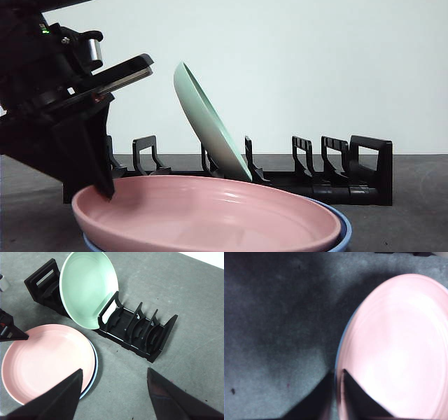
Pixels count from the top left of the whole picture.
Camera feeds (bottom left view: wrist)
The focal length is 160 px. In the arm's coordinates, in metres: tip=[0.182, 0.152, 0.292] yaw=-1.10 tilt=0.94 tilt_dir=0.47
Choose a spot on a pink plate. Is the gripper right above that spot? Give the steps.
Pink plate: at (46, 360)
Spot straight below the gripper: (113, 415)
Gap right in the image ≈ -0.173 m
Gap up in the image ≈ 0.119 m
Image right, in the arm's axes = (cos(yaw), sin(yaw)) = (cos(-1.10), sin(-1.10)) = (0.454, -0.891)
Image up, in the arm's axes = (-sin(yaw), cos(yaw)) = (0.891, 0.454)
Move = gap right * image right + gap up * image up = -0.173 * (0.454, -0.891) + 0.119 * (0.891, 0.454) = (0.027, 0.208) m
New position = tip + move = (0.182, 0.152) + (0.027, 0.208) = (0.209, 0.360) m
Distance to move = sqrt(0.027^2 + 0.208^2) = 0.210 m
Lined up (within 0.02 m)? 0.210 >= 0.02, so no
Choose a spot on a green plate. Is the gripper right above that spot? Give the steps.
Green plate: at (88, 287)
Spot straight below the gripper: (113, 415)
Gap right in the image ≈ -0.072 m
Gap up in the image ≈ 0.293 m
Image right, in the arm's axes = (cos(yaw), sin(yaw)) = (cos(-1.10), sin(-1.10)) = (0.454, -0.891)
Image up, in the arm's axes = (-sin(yaw), cos(yaw)) = (0.891, 0.454)
Move = gap right * image right + gap up * image up = -0.072 * (0.454, -0.891) + 0.293 * (0.891, 0.454) = (0.228, 0.197) m
New position = tip + move = (0.182, 0.152) + (0.228, 0.197) = (0.410, 0.349) m
Distance to move = sqrt(0.228^2 + 0.197^2) = 0.301 m
Lined up (within 0.02 m)? 0.301 >= 0.02, so no
